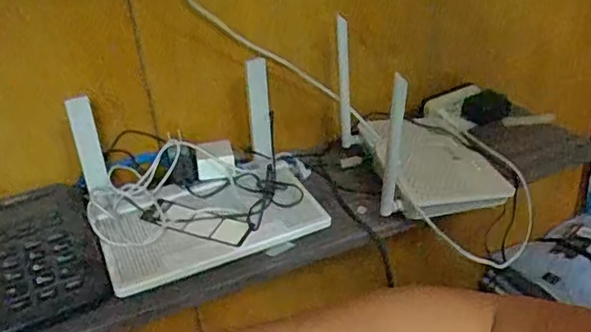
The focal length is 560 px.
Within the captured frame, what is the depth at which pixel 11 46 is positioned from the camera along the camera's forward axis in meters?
0.59

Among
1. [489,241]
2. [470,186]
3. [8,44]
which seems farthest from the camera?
[489,241]

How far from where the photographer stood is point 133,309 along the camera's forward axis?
0.52m

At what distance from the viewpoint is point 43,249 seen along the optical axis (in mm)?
552

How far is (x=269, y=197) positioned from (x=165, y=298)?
0.501ft

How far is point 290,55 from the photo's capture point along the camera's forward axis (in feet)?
2.67

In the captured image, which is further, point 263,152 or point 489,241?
point 489,241

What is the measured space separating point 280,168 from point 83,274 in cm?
25.8

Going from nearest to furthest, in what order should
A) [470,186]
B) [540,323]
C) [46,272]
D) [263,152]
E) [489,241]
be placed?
[540,323] → [46,272] → [470,186] → [263,152] → [489,241]

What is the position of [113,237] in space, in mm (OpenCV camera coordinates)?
(-186, 73, 572)

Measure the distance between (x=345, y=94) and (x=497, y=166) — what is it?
8.32 inches

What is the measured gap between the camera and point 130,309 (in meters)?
0.52

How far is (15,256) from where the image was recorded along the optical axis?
540 mm

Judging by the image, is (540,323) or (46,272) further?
(46,272)

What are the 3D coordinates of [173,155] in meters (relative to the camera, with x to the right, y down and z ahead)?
(-0.137, -0.012, 0.627)

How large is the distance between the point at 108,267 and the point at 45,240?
75mm

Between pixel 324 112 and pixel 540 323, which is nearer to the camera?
pixel 540 323

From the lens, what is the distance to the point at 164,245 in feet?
1.85

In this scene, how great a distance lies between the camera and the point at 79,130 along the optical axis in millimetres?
584

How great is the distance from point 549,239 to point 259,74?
2.430 feet

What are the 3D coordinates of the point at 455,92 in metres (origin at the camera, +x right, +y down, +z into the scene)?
(0.231, -0.107, 0.811)

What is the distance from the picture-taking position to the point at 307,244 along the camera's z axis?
0.61m

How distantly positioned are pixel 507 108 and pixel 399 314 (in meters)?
0.60
